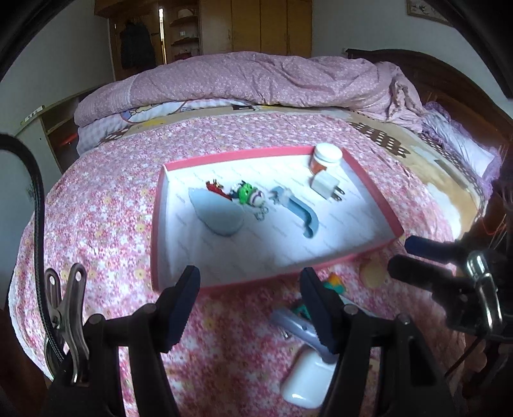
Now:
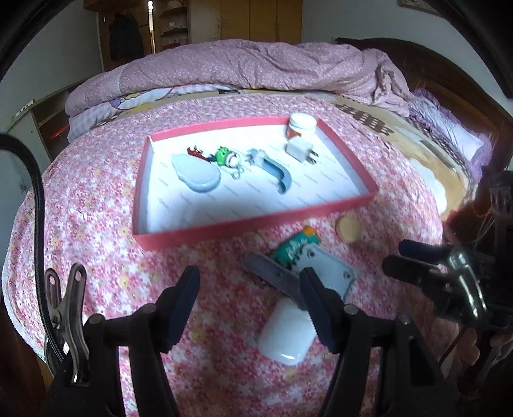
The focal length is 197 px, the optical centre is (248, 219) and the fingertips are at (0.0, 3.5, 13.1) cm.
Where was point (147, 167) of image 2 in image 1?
[163, 202]
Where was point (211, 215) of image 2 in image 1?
[235, 263]
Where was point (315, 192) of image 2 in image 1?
[341, 235]
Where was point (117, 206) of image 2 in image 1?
[131, 244]
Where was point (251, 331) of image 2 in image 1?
[276, 380]
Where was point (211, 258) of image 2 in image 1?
[236, 310]
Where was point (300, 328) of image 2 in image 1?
[322, 376]
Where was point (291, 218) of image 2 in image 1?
[318, 266]
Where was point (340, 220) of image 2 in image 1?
[364, 265]
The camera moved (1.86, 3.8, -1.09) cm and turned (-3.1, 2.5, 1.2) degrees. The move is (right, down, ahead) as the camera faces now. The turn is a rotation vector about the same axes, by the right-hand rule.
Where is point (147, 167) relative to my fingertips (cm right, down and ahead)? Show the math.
Same point in image 1: (163, 202)
Lens distortion: too large to triangulate
Depth by eye ≈ 22.8 cm
Right of the camera ≈ -13.2 cm
Down from the camera ≈ -6.8 cm
From the fingertips = (right, down, depth) − fingertips = (-13.2, -6.8, 22.8) − (0.0, 3.5, 13.1) = (-13.2, -10.3, 9.7) cm
Between the fingers? no
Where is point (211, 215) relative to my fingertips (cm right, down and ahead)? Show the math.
Same point in image 1: (235, 263)
Lens distortion: small
Corrected for the turn = (235, 263) rotated by (3.1, -2.5, -1.2) degrees = (227, 252)
Disparity in y = 252 − 215 = 37 px
Pixels from centre = 252 − 219 = 33 px
Depth = (focal length × move down − pixels from centre × move ahead) ÷ disparity = (197 × 3.8 − 33 × (-1.09)) ÷ 37 = (748.6 − (-35.97)) ÷ 37 = 784.57 ÷ 37 = 21.2 cm
Right of the camera = (x − centre x) × depth ÷ focal length = (211 − 248) × 21.2 ÷ 197 = -4.0 cm
Down from the camera = (y − centre y) × depth ÷ focal length = (215 − 219) × 21.2 ÷ 197 = -0.4 cm
From the fingertips = (right, down, depth) − fingertips = (-4.0, -0.4, 21.2) − (0.0, 3.5, 13.1) = (-4.0, -3.9, 8.1) cm
Between the fingers? no
